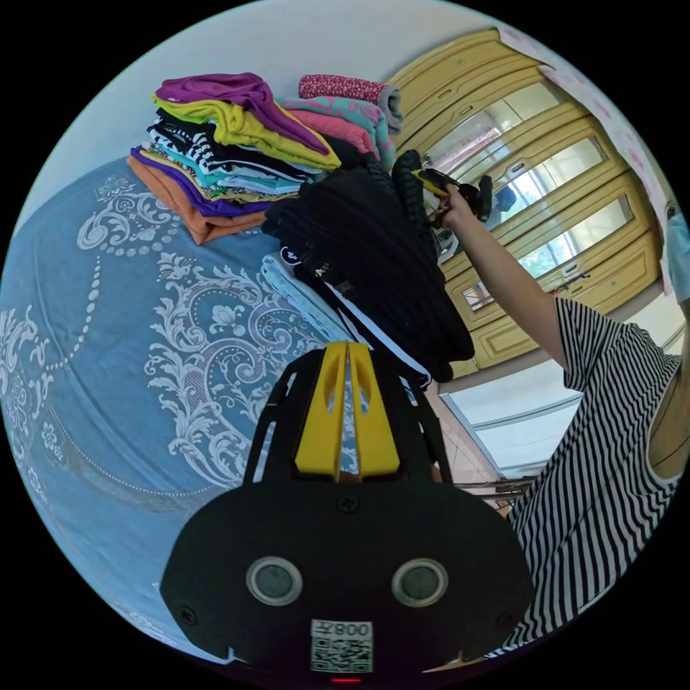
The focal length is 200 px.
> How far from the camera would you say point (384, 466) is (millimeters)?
Approx. 61 mm.
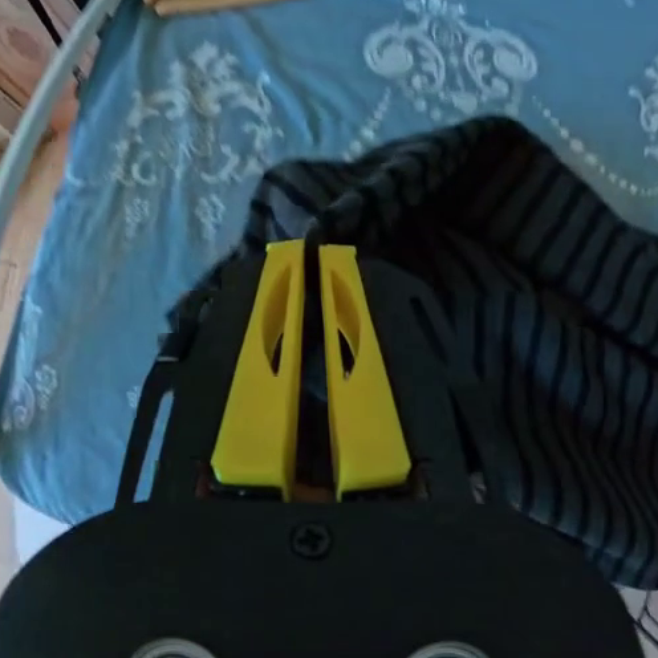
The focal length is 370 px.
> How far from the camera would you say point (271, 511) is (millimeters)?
Approx. 57 mm.
